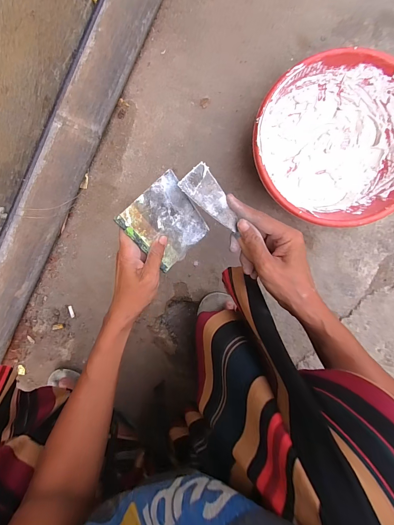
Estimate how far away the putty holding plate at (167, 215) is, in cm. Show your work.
Edge pixels: (121, 229), (177, 177)
Physical span ≈ 9.9 cm
Span in the image = √((177 - 121)² + (229 - 177)²) = 76 px
Focal length ≈ 280 px
Depth = focal length × physical span / span in the image = 280 × 9.9 / 76 = 36.5 cm
